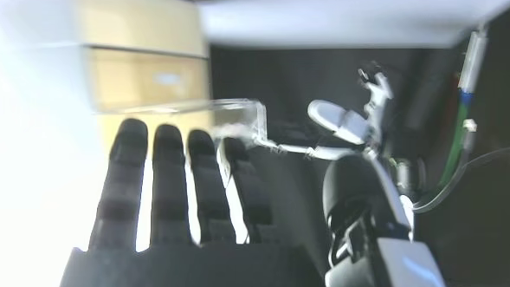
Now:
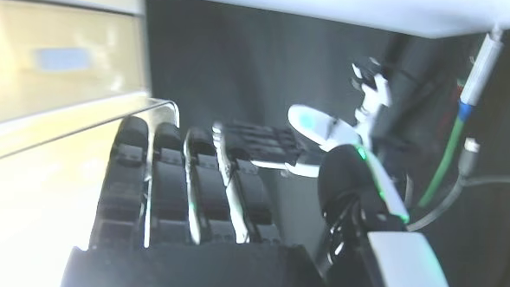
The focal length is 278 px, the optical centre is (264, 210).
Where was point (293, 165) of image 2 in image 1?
[315, 148]
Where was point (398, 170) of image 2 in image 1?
[410, 154]
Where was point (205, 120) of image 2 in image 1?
hidden
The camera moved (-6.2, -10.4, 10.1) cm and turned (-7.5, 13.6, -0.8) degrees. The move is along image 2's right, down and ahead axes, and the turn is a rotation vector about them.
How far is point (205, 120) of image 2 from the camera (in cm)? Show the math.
Same point in image 1: hidden, so can't triangulate
Depth ~ 70.3 cm
